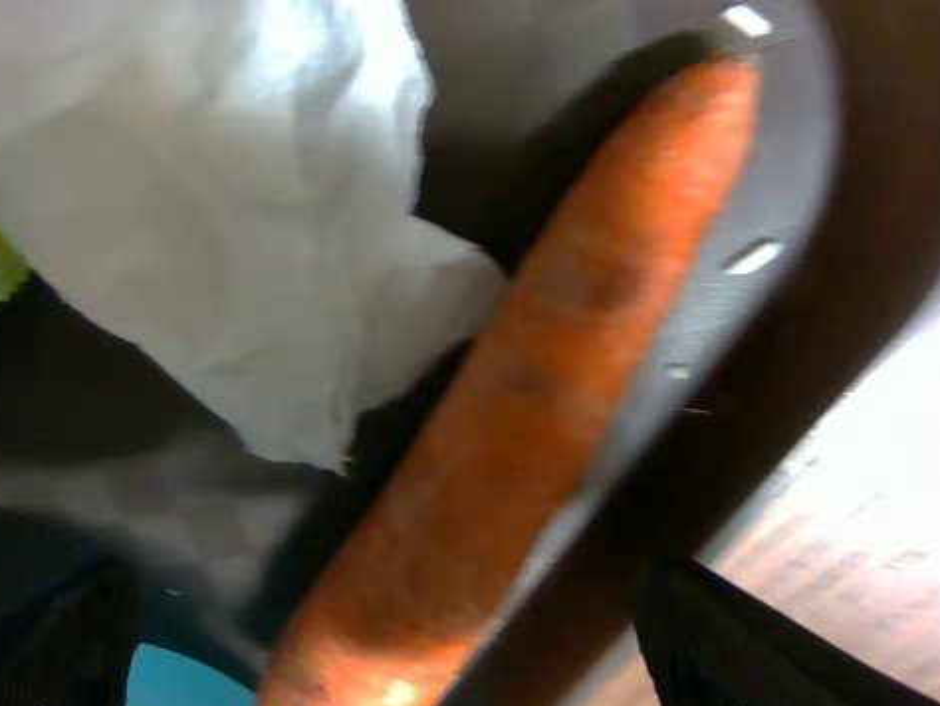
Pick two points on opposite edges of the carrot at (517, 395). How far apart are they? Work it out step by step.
Real size: about 2.2 cm
Endpoints: (467, 363), (597, 447)
Size in pixels = sqrt((597 - 467)^2 + (447 - 363)^2) = 155 px
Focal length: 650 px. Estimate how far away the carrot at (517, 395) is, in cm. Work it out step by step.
Distance from the camera = focal length * real size / size in pixels = 650 * 2.2 / 155 = 9.2 cm
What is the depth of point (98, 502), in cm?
13.4
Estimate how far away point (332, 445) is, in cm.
10.8
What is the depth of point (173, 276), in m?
0.094
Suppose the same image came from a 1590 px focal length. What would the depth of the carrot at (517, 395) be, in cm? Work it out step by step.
Distance from the camera = focal length * real size / size in pixels = 1590 * 2.2 / 155 = 22.6 cm
